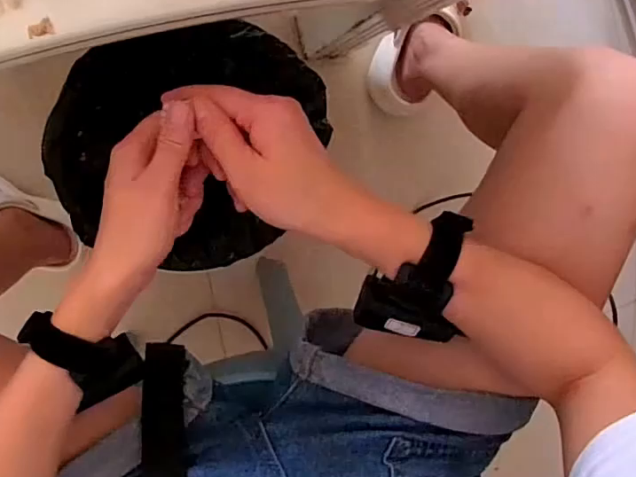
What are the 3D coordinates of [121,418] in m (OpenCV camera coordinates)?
(-0.142, 0.137, 0.373)

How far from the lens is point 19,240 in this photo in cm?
54.8

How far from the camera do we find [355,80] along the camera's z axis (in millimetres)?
746

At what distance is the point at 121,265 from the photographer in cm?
29.7

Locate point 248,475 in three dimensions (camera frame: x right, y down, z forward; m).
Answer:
(-0.041, 0.162, 0.345)

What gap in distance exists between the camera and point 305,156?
0.30 m

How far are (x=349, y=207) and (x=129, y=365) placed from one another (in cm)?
18.6

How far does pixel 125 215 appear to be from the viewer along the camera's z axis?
299 millimetres

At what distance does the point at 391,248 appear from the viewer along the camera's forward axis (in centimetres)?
31.6

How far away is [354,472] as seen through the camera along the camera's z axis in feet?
1.17

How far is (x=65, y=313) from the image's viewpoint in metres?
0.29

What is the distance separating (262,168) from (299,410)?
0.22 m

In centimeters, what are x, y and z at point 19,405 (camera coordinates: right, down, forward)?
(-17.0, 10.1, 27.3)

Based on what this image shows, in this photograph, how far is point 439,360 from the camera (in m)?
0.38
